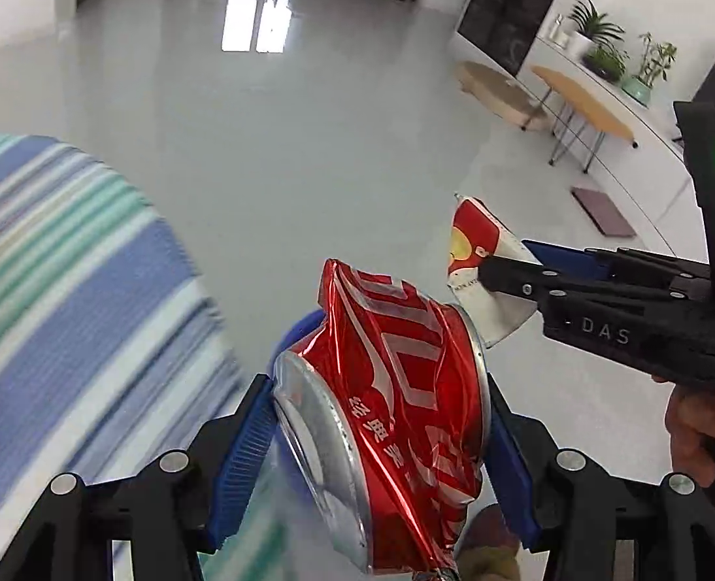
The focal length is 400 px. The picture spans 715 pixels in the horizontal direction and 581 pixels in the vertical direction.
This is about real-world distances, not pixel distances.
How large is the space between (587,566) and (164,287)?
0.217 meters

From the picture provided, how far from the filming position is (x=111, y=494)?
0.208 ft

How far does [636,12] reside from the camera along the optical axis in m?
1.270

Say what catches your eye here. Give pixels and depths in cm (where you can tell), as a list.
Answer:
- cup (474, 255): 21.2 cm
- basket (304, 327)
- crushed red drink can (395, 425): 9.0 cm

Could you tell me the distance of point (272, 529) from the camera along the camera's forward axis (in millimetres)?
149

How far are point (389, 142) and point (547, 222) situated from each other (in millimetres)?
593

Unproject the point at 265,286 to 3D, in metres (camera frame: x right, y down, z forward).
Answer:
(-0.187, -0.008, 0.806)

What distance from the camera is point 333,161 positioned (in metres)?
1.132

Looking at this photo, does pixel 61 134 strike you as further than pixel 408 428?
Yes

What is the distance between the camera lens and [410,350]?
10.4cm

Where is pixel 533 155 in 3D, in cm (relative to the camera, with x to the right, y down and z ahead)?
(74.3, -57.2, 152.5)

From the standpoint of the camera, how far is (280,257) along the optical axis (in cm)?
86.1

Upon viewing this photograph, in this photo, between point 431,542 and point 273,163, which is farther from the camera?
point 273,163

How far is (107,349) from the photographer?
17.2 cm

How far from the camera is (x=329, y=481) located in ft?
0.280

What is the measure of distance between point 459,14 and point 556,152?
2.568 meters

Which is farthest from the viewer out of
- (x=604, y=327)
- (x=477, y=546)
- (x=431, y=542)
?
(x=477, y=546)

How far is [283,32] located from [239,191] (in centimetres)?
141.2
